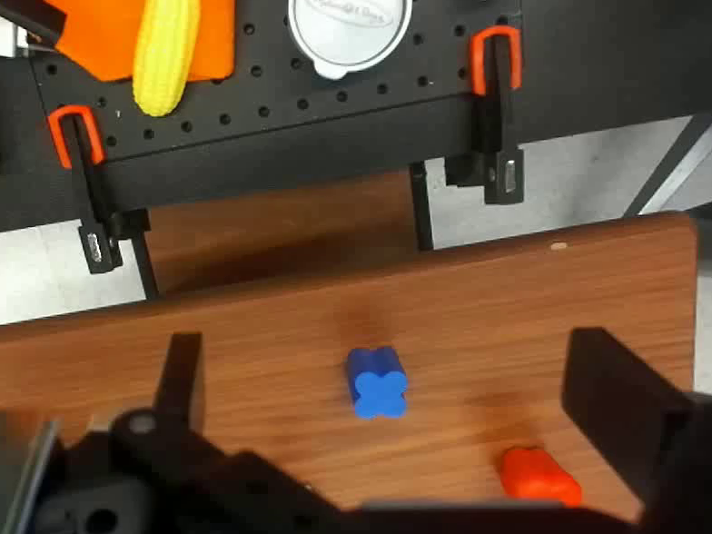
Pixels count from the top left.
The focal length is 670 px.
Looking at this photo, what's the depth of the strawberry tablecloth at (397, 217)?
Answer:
strawberry tablecloth not found
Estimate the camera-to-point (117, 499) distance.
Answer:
about 10.7 centimetres
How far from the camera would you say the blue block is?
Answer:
about 45.4 centimetres
